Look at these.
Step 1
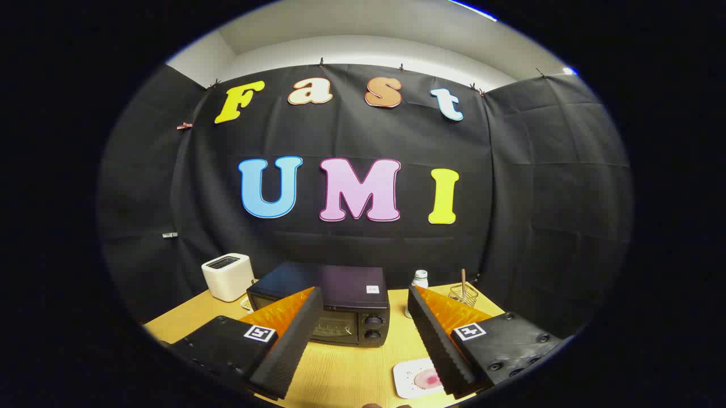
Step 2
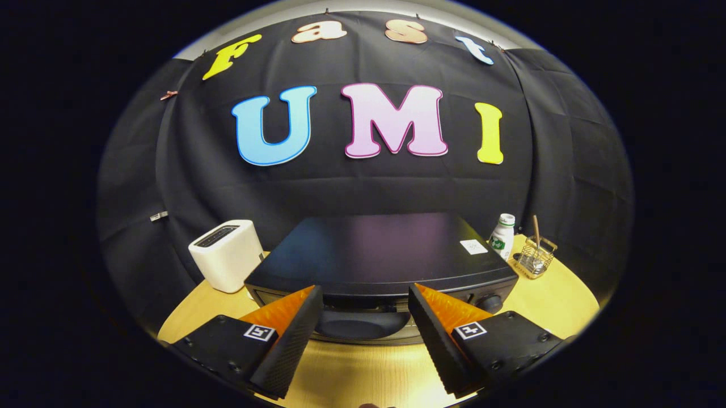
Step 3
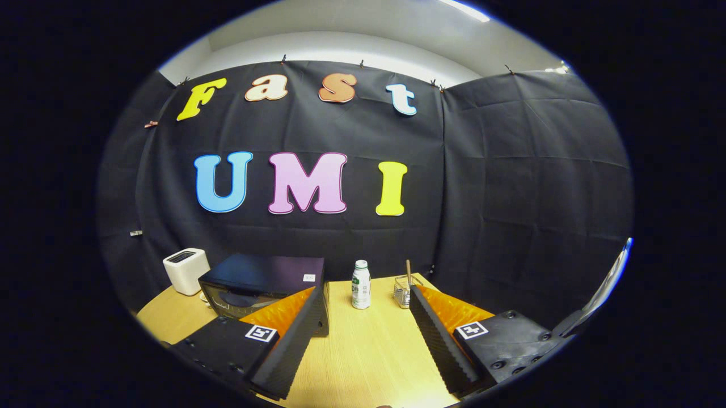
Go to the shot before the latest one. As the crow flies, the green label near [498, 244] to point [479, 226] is 17.9 inches.
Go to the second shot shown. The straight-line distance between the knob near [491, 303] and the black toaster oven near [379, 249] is 6.6 inches.
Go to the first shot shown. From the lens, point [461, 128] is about 34.8 inches away.
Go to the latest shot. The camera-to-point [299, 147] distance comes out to 30.8 inches.
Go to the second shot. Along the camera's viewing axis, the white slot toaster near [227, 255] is 13.2 inches out.
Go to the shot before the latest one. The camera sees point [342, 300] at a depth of 6.4 inches.
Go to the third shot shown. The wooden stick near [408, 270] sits 24.6 inches from the camera.
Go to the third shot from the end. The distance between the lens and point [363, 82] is 31.4 inches.
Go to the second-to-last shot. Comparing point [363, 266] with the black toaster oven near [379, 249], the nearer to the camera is point [363, 266].
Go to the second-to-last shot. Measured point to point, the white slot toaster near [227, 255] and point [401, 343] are 16.7 inches apart.
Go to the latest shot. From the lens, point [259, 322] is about 2.9 inches away.
